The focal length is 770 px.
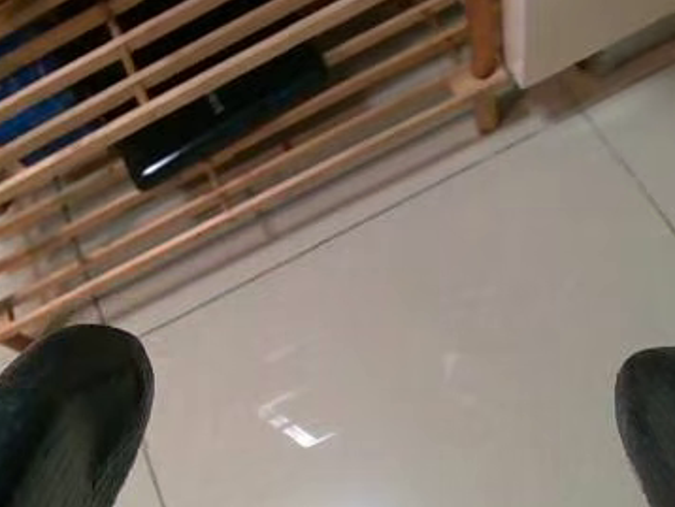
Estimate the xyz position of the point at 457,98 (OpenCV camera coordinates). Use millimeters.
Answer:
(122, -157, 798)

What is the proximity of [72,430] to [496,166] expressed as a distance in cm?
76.3

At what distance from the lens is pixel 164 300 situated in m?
0.829

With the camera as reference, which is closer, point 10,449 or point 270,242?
point 10,449

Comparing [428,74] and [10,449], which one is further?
[428,74]

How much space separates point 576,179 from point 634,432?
730mm

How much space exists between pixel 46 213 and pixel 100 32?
24.5 cm

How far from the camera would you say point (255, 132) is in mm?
824

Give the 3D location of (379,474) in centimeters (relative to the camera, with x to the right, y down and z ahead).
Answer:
(4.0, 20.9, 71.9)

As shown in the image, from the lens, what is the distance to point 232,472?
75.0 centimetres

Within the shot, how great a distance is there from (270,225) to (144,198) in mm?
147

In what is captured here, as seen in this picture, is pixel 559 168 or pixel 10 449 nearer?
pixel 10 449

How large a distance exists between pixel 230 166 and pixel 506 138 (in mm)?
298

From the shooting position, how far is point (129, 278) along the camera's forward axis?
83.5 centimetres

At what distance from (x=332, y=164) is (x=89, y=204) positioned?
29.1cm

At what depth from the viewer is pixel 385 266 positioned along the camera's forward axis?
31.12 inches

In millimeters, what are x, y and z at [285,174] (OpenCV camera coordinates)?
(-56, -85, 841)

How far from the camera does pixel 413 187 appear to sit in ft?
2.662

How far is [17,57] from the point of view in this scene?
0.641 meters

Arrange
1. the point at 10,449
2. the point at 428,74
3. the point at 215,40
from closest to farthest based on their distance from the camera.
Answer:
the point at 10,449, the point at 215,40, the point at 428,74

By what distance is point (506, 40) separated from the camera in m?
0.767

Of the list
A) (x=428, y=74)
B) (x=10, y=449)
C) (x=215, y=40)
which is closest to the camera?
(x=10, y=449)

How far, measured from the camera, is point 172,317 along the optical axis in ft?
2.691
